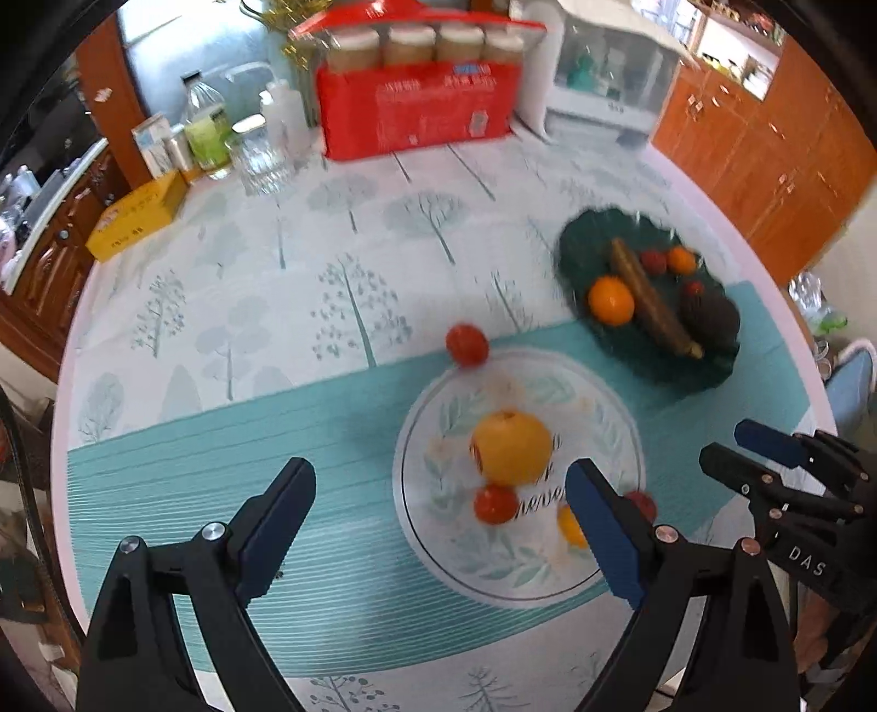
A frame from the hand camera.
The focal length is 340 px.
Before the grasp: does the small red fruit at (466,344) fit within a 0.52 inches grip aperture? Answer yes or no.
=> No.
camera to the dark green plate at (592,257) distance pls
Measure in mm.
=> 313 millimetres.
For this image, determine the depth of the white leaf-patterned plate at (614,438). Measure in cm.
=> 24.6 centimetres.
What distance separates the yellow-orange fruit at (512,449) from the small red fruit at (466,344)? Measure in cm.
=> 8.6 centimetres.
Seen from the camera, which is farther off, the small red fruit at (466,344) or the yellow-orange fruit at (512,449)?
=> The small red fruit.
